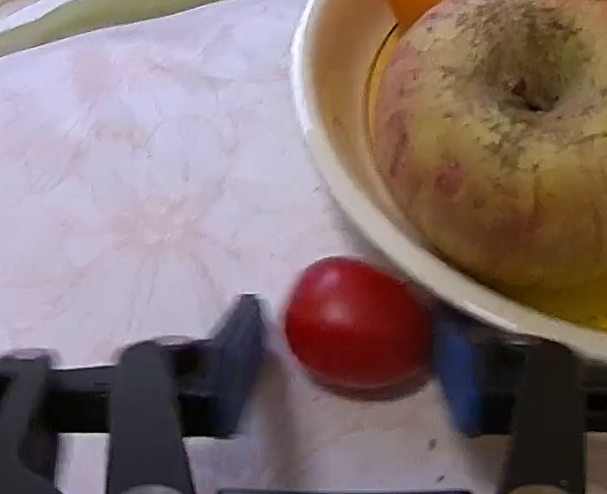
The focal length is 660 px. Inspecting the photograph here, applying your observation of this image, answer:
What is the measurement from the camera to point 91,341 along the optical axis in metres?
0.180

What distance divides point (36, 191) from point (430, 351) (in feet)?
0.473

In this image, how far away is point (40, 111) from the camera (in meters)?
0.237

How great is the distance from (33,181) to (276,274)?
0.319ft

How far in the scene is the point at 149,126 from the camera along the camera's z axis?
0.728 feet

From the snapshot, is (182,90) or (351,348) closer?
(351,348)

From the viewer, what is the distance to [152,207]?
0.203m

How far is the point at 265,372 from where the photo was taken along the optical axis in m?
0.169

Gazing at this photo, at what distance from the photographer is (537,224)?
0.123 meters

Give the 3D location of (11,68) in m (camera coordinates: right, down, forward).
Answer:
(-0.127, -0.073, 0.258)

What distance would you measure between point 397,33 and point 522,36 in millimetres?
92

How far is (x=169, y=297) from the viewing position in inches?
7.28

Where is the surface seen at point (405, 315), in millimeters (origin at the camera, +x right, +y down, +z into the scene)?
(21, 14, 137)

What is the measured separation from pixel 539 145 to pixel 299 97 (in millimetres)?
73

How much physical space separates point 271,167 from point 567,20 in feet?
0.345

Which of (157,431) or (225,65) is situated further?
(225,65)

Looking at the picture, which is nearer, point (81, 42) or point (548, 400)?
point (548, 400)

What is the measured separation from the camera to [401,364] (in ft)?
0.462

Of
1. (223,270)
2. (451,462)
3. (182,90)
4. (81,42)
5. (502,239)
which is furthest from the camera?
(81,42)

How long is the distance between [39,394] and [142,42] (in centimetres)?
19.9

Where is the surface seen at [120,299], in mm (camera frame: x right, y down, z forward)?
(-53, 16, 186)

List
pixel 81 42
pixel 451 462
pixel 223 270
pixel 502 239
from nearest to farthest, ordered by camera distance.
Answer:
pixel 502 239 < pixel 451 462 < pixel 223 270 < pixel 81 42

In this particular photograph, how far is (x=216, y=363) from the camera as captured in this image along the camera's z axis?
0.105 m
